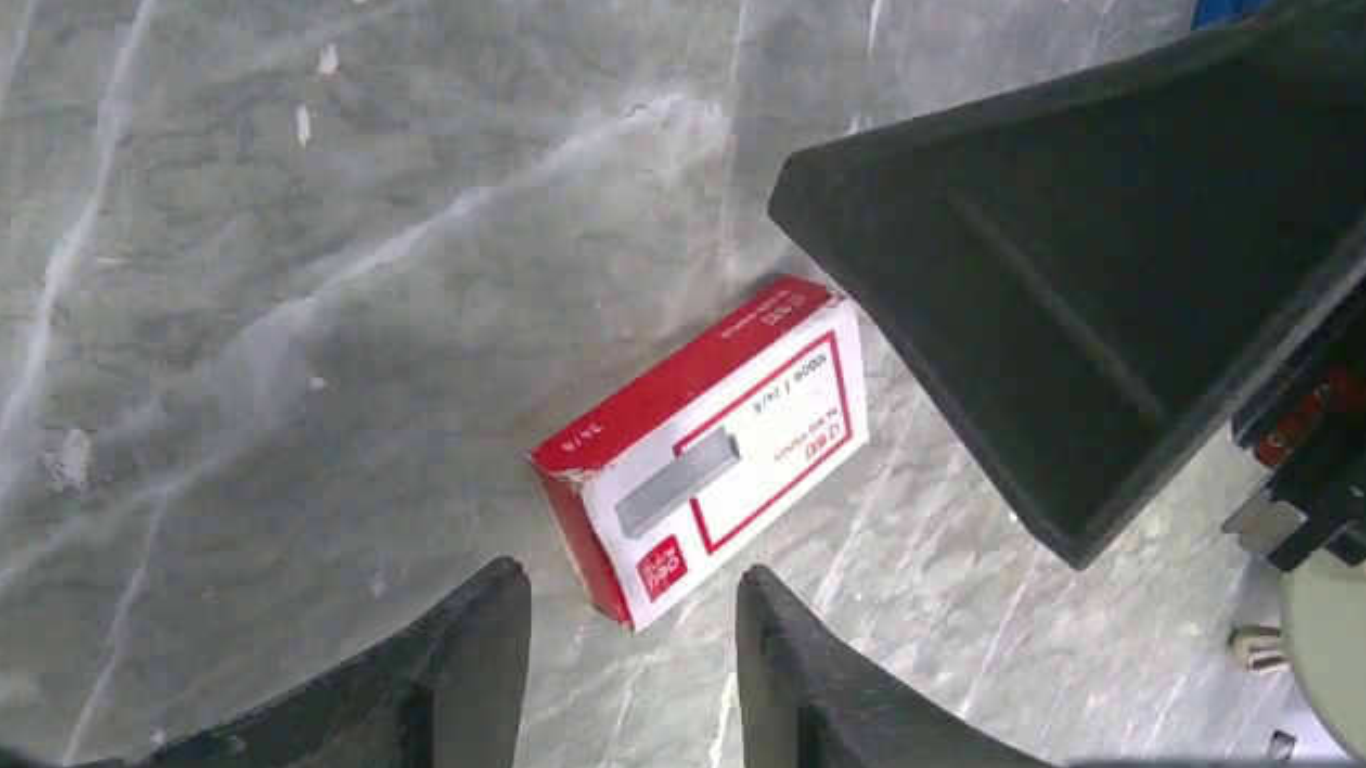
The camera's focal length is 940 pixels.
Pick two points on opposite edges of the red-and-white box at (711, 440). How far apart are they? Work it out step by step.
Actual size ~ 3.9 cm
Endpoints: (659, 364), (769, 523)
Apparent size = sqrt((769 - 659)**2 + (523 - 364)**2) = 193 px
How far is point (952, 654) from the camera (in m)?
0.29
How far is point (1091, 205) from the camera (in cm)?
11.8
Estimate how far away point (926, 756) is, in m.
0.07
